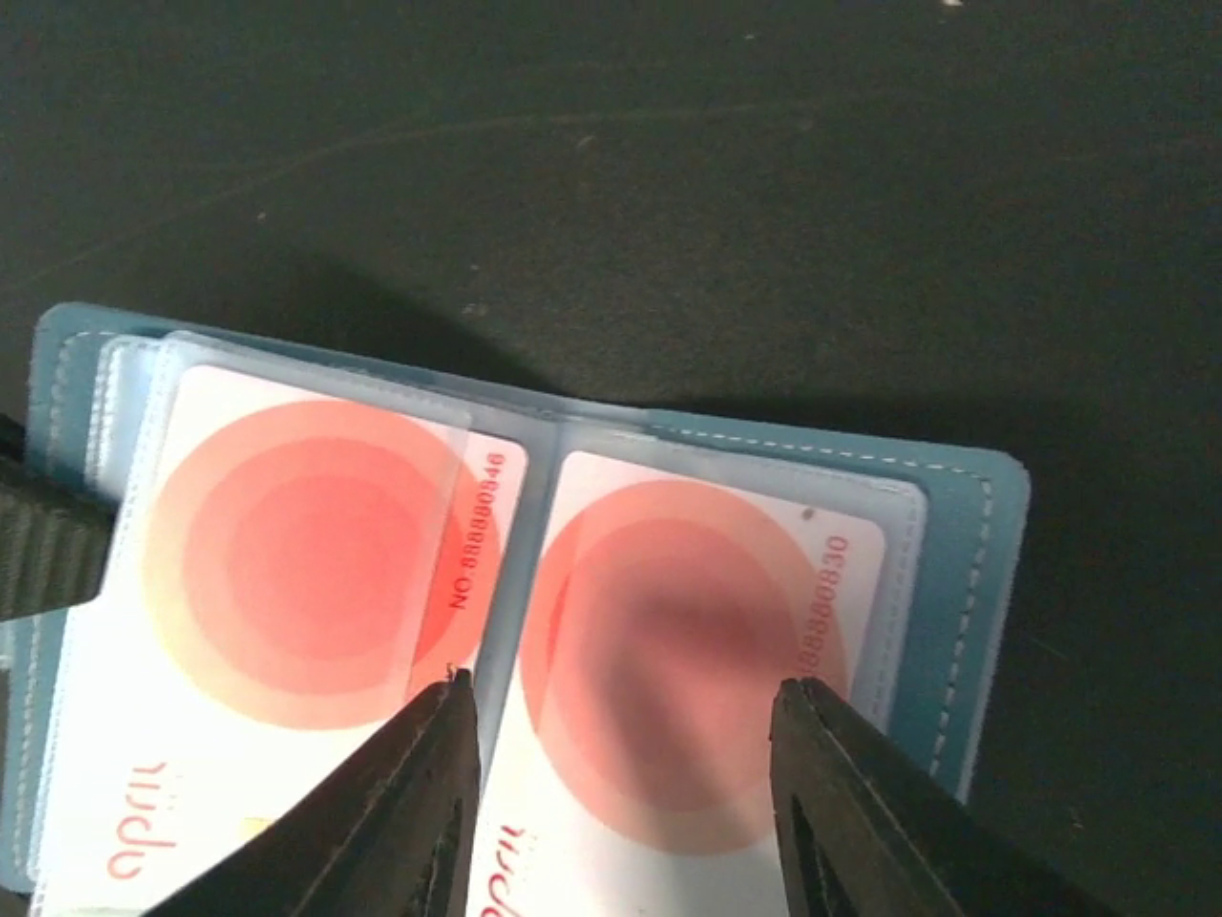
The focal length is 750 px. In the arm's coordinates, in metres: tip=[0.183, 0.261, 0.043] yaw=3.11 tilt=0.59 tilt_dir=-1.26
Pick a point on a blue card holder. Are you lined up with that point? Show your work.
Blue card holder: at (974, 488)
Spot straight below the gripper: (650, 692)
Error right in the image ≈ 0.046 m
Error up in the image ≈ 0.030 m
Image right, in the arm's axes = (cos(yaw), sin(yaw)) = (cos(3.11), sin(3.11)) = (-1.000, 0.032)
Image up, in the arm's axes = (-sin(yaw), cos(yaw)) = (-0.032, -1.000)
Move = error right × image right + error up × image up = 0.046 × (-1.000, 0.032) + 0.030 × (-0.032, -1.000) = (-0.047, -0.029) m
Target = tip + move = (0.183, 0.261) + (-0.047, -0.029) = (0.136, 0.232) m
Length of the move = √((-0.047)² + (-0.029)²) = 0.055 m
Lined up (within 0.02 m)? 0.055 ≥ 0.02, so no
